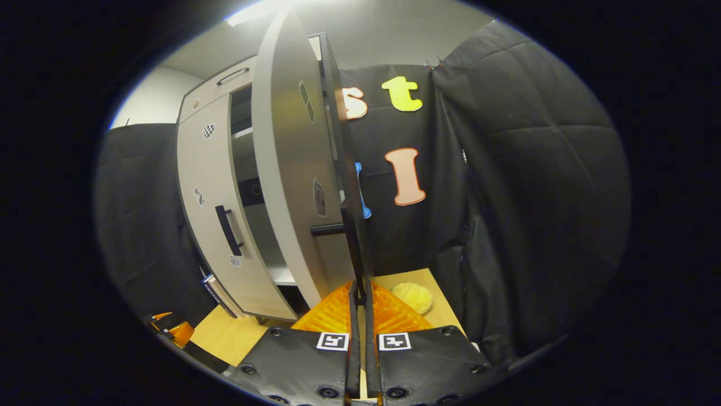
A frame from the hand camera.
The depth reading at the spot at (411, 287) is 0.582m.
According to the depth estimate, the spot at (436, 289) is 0.672m from the camera.
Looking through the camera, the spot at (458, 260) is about 0.875m away.
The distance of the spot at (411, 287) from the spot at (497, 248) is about 0.481m.
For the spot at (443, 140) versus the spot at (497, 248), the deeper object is the spot at (443, 140).
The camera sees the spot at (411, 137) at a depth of 0.778m.
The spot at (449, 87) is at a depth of 0.618m.
